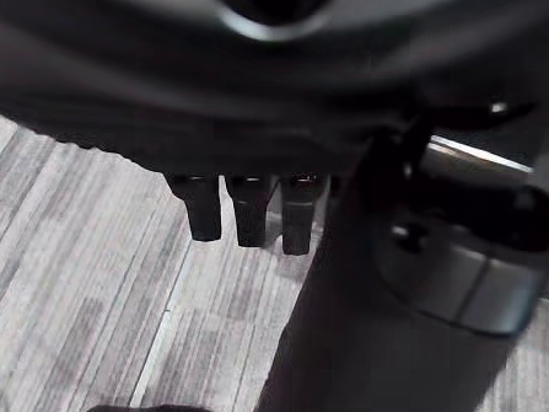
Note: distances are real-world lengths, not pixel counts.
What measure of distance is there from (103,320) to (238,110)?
0.614 m

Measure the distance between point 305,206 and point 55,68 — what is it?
97 millimetres

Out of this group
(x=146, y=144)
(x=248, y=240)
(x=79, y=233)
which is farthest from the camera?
(x=79, y=233)

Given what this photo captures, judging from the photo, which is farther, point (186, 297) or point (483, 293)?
point (186, 297)

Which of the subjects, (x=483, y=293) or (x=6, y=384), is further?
(x=6, y=384)

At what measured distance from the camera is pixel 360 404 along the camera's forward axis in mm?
64

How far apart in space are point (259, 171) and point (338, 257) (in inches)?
0.91

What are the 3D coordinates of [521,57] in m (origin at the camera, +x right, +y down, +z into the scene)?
(0.030, -0.018, 0.045)

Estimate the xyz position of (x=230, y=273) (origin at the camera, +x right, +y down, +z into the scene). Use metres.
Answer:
(-0.075, 0.117, 0.630)

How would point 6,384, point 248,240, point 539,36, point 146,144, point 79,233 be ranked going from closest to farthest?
point 539,36, point 146,144, point 248,240, point 6,384, point 79,233

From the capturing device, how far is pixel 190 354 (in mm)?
571

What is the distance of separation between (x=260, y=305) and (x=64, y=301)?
1.007ft

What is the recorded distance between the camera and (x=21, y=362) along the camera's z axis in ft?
1.781

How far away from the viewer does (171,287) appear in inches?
23.92

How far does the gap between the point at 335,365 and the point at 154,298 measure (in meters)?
0.585

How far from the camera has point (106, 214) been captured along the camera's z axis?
643 millimetres

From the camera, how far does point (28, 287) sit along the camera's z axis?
58.5 centimetres

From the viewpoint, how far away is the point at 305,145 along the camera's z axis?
0.061 meters

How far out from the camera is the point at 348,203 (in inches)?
2.29

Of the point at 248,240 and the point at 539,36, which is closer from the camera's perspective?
the point at 539,36

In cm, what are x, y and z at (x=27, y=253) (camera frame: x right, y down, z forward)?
(-39.2, 7.8, 60.5)

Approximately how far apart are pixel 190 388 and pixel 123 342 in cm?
12.6

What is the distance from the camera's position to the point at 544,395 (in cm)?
62.3
